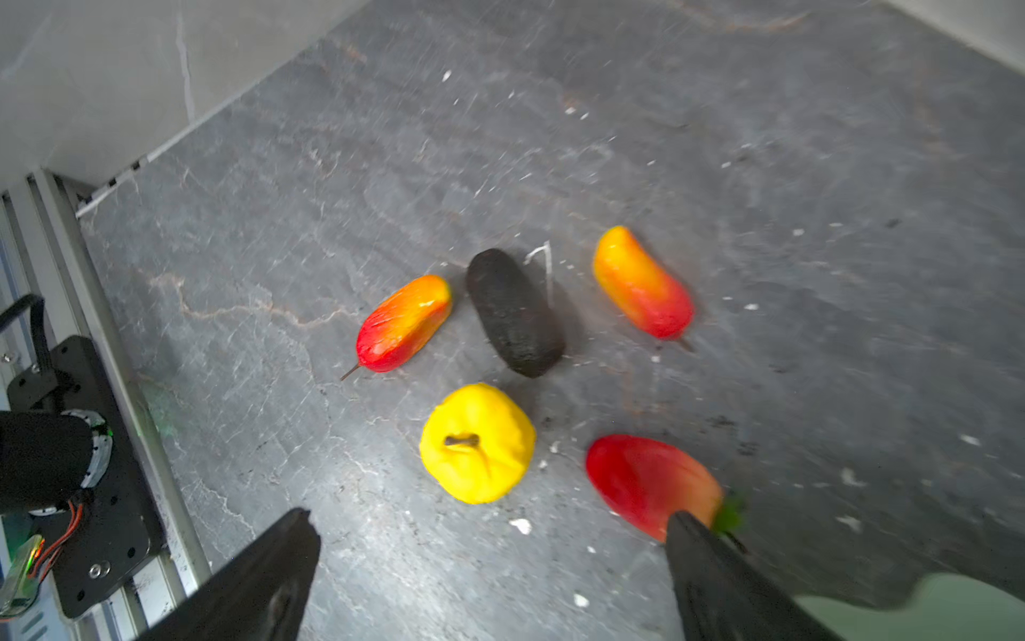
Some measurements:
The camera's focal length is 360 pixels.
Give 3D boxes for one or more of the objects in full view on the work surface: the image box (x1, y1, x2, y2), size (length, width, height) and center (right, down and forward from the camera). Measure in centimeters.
red mango: [593, 226, 694, 340]; [7.5, 3.5, 3.7]; [8.5, -1.8, 25.0] cm

